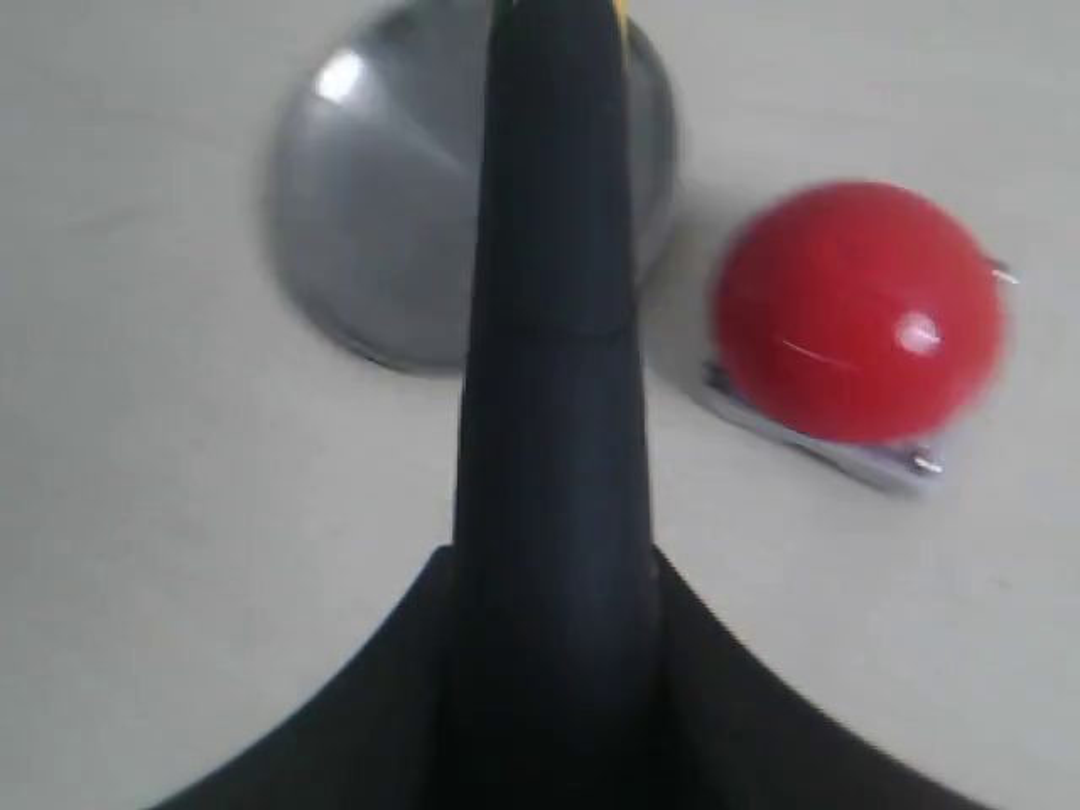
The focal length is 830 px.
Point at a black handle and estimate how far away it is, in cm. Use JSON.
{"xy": [550, 338], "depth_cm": 9.1}
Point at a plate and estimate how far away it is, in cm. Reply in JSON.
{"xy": [378, 218], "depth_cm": 41.0}
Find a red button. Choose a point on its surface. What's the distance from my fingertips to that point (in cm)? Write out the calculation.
Where the fingertips would meet: at (547, 607), depth ≈ 12.0 cm
Red button: at (854, 306), depth ≈ 25.3 cm
Forward = object depth - fingertip depth = 25.3 - 12.0 = 13.3 cm
Right of the fingertips ≈ 9.5 cm
Down from the fingertips ≈ -5.4 cm
Distance = sqrt(forward^2 + right^2 + down^2) = sqrt(13.3^2 + 9.5^2 + (-5.4)^2) = 17.2 cm
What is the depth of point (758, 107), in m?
0.369
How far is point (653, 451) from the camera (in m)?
0.334
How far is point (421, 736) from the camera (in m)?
0.071
